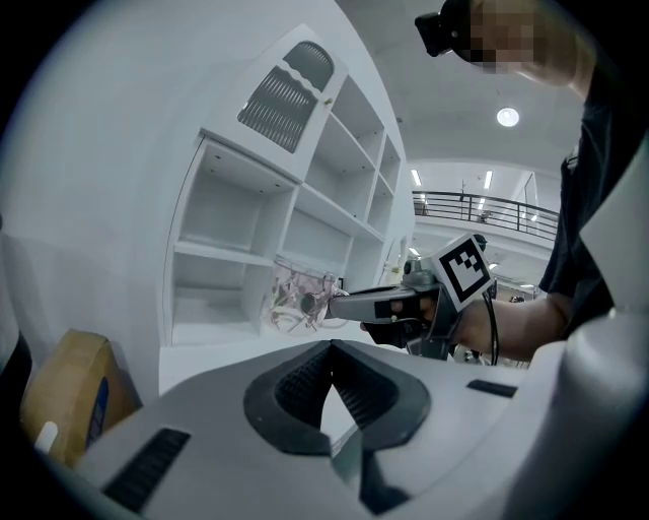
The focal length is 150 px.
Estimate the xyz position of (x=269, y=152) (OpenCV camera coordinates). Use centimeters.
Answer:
(-14.4, -27.5, 32.7)

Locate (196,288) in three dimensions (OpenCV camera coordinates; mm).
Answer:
(-482, 102, 463)

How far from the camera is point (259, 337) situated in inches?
17.29

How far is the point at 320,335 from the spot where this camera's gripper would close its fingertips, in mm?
545

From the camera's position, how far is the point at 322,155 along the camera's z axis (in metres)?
0.705

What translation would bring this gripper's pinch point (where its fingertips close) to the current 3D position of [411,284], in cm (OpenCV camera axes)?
(9.8, -2.4, 6.6)

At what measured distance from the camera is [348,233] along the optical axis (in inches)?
39.26

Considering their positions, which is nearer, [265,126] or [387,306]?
[387,306]

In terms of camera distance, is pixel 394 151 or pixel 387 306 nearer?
pixel 387 306

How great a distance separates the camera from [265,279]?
44.9cm

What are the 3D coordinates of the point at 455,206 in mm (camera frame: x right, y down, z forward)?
(3964, -1678, 3719)

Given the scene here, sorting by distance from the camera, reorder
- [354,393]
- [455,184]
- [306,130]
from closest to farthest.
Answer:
[354,393], [306,130], [455,184]

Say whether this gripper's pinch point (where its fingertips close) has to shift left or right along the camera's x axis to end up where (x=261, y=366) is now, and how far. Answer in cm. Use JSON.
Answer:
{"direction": "left", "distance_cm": 4.1}

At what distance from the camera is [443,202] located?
13.003ft

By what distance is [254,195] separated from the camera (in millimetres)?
546

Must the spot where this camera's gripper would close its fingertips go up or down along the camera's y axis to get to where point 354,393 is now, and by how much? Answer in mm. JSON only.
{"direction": "down", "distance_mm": 29}

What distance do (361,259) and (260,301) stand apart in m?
0.771

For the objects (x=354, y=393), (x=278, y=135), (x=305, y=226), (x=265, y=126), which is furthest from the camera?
(x=305, y=226)

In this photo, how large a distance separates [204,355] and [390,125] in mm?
2019

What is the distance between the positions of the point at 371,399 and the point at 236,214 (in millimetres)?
636

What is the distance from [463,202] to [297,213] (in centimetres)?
540.3

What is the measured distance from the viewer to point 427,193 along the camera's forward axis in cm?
420.6

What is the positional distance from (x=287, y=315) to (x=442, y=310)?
0.538 feet

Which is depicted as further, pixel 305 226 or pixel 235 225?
pixel 305 226

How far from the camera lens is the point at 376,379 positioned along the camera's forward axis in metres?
0.062

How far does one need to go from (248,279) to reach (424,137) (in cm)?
553.3

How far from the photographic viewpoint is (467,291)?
0.122 meters
